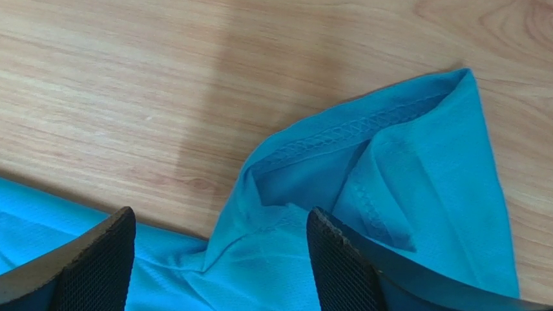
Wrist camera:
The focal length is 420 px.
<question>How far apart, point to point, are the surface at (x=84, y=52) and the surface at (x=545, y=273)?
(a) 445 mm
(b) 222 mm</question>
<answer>(b) 222 mm</answer>
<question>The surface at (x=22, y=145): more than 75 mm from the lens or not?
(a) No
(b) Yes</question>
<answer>(b) Yes</answer>
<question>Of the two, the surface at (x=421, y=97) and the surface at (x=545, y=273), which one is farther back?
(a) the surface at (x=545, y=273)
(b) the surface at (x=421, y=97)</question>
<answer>(a) the surface at (x=545, y=273)</answer>
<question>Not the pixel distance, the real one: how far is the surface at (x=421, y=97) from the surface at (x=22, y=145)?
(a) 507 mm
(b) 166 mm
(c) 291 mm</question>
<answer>(b) 166 mm</answer>
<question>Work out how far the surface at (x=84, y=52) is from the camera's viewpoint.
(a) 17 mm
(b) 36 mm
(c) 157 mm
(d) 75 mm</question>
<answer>(c) 157 mm</answer>
